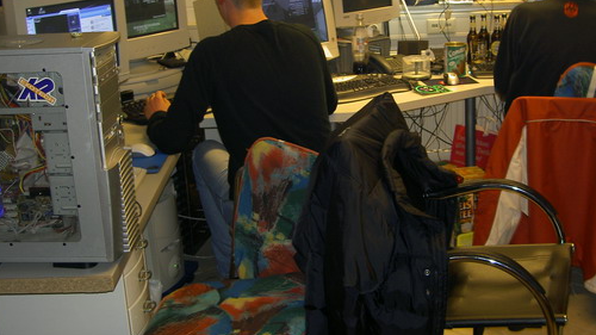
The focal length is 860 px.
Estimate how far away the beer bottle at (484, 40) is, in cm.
401.6
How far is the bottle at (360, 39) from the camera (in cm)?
401.7
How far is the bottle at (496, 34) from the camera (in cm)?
401.5
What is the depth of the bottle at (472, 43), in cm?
412.5
